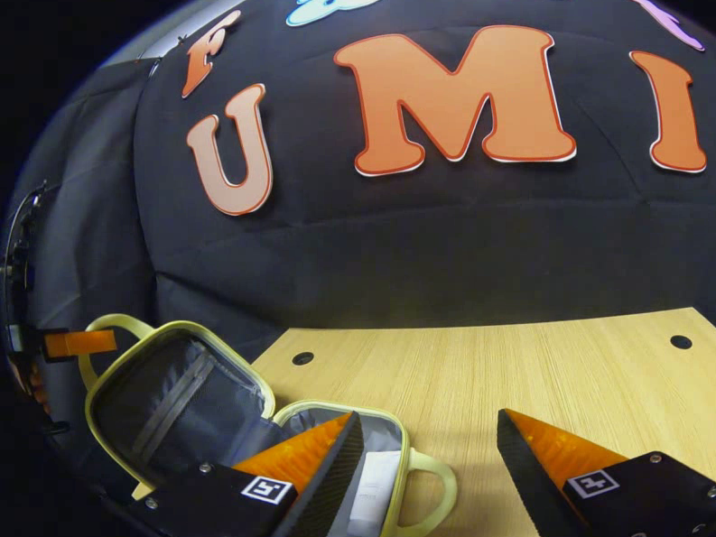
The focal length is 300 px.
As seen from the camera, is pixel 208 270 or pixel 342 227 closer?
pixel 342 227

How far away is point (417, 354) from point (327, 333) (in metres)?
0.259

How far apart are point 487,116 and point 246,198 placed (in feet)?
1.611

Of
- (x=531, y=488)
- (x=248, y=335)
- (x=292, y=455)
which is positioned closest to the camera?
(x=531, y=488)

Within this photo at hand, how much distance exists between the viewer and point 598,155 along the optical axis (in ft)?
0.991

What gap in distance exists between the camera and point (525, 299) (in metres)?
0.490

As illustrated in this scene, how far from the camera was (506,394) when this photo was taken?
369 millimetres

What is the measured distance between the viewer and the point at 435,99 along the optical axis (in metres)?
0.364

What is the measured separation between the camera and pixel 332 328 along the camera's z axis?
706 millimetres

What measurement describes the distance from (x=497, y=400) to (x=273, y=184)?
0.596 m

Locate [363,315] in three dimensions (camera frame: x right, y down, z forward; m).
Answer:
(0.011, 0.120, 0.653)

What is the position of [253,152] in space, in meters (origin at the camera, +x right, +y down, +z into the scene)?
(-0.226, -0.266, 0.525)

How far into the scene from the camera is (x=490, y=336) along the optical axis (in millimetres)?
528

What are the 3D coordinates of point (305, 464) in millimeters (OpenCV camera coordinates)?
(-27, 87, 91)

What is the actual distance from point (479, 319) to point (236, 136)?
685 millimetres

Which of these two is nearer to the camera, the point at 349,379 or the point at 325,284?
the point at 349,379

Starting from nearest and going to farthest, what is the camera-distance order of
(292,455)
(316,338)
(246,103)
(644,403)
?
(292,455), (644,403), (246,103), (316,338)

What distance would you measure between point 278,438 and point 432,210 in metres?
0.469

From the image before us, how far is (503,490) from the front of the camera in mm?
211

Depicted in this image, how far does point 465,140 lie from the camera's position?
380 millimetres

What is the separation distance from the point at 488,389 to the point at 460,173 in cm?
39.8

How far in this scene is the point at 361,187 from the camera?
0.487m

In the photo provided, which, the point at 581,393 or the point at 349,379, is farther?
the point at 349,379
